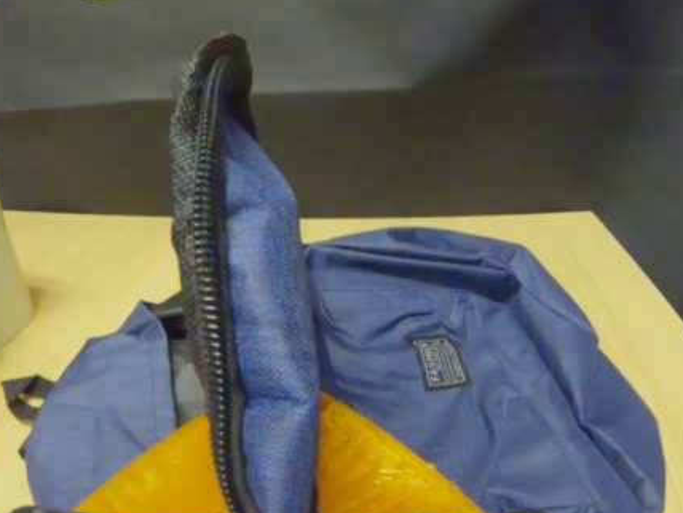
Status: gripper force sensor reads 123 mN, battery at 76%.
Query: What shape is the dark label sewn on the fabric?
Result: Rectangular.
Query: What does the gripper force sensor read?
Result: The gripper force sensor reads 123 mN.
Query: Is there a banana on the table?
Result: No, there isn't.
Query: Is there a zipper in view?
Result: Yes, a black zipper runs along the raised edge of the blue fabric.
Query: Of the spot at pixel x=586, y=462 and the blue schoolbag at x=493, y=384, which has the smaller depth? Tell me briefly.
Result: Going with the spot at pixel x=586, y=462.
